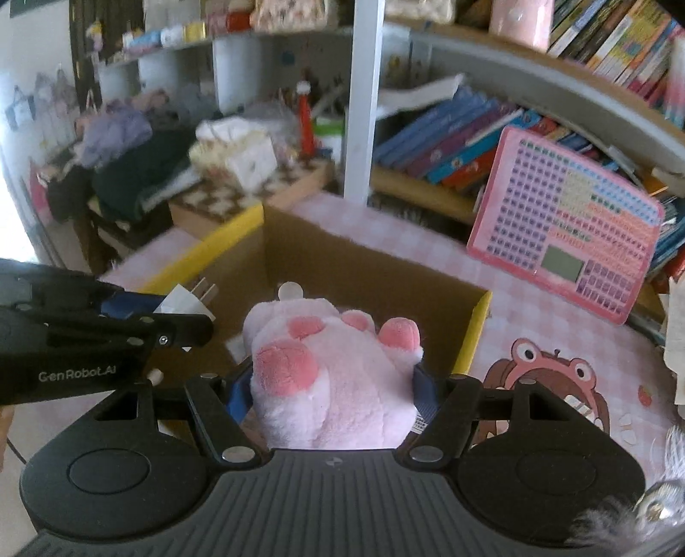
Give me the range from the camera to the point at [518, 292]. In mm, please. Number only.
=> 413
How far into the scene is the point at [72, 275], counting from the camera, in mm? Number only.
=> 143
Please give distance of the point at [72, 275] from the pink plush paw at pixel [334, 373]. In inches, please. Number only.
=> 6.4
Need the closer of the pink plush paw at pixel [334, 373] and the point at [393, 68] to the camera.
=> pink plush paw at pixel [334, 373]
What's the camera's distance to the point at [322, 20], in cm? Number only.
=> 38.0
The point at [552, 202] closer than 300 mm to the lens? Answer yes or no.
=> No
